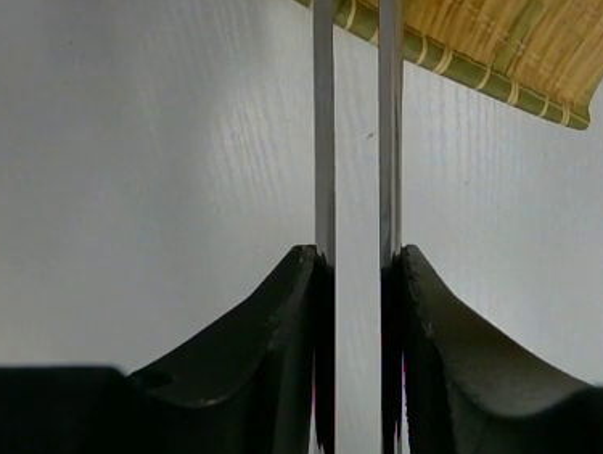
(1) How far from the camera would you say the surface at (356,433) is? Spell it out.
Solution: three hundred twenty-six millimetres
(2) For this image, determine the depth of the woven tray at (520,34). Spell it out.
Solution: two hundred nineteen millimetres
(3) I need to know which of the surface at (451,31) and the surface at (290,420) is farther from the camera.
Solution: the surface at (451,31)
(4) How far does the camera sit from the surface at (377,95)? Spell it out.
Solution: two hundred forty-two millimetres
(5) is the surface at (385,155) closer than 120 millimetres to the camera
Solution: no
